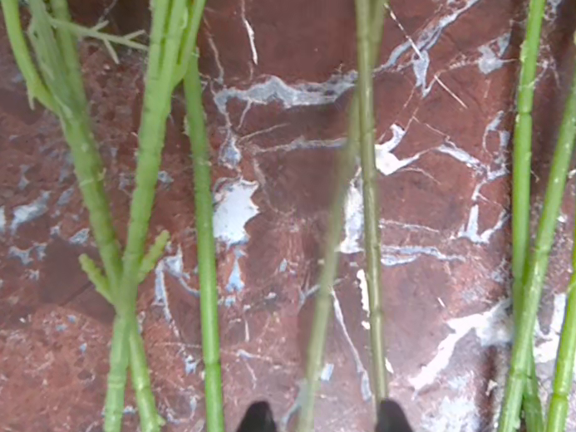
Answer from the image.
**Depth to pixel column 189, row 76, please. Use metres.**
Roughly 0.168 metres.

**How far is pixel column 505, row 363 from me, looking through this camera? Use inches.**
Roughly 7.4 inches from the viewpoint.

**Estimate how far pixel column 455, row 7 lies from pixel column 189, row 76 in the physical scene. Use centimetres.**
It comes to 8.9 centimetres.

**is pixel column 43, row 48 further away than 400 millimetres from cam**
no

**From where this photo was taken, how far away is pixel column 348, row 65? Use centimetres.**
I'd estimate 17.7 centimetres.

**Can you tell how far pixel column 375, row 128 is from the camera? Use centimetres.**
Looks like 17.9 centimetres.

